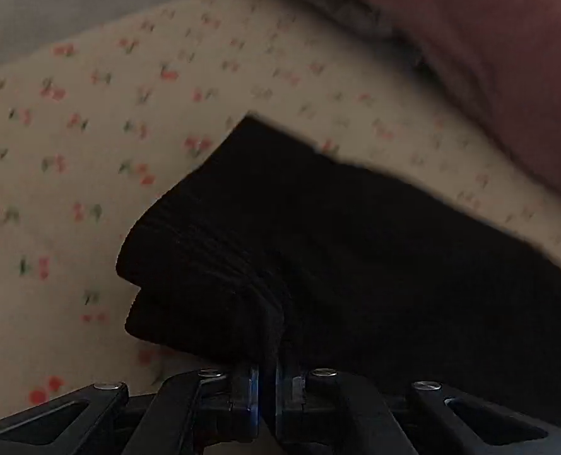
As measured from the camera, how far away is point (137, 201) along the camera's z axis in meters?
0.22

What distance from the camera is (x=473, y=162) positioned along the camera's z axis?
36.5 cm

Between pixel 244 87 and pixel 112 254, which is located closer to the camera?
pixel 112 254

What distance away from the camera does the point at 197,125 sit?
269mm

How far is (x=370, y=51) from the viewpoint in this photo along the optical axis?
17.13 inches

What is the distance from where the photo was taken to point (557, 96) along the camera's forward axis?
13.70 inches

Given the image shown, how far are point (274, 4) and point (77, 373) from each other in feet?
1.27

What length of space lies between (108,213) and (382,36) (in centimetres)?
35.8

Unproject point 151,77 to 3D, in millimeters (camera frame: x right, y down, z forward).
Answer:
(-81, -95, 282)

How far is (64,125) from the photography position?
0.759 feet

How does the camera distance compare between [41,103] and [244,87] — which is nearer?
[41,103]

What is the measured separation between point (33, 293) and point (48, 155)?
7.9 cm

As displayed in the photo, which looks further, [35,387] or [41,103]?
[41,103]

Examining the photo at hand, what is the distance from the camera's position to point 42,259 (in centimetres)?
18.0

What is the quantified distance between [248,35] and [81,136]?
186 mm

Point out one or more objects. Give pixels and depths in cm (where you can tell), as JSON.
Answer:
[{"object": "cherry-print sheet", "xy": [19, 179], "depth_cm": 19.9}, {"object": "bulky mauve duvet", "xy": [493, 9], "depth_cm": 34.5}, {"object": "black pants", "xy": [366, 255]}]

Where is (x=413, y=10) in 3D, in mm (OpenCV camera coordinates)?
(117, -192, 377)

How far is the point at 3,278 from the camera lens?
16.7cm
